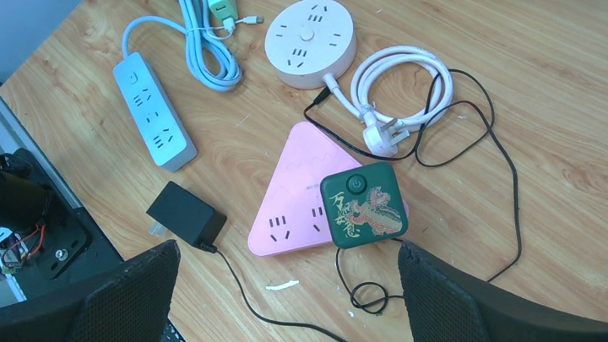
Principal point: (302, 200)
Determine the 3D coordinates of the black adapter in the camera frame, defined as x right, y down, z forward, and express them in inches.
(-5.0, 0.5, 14.8)
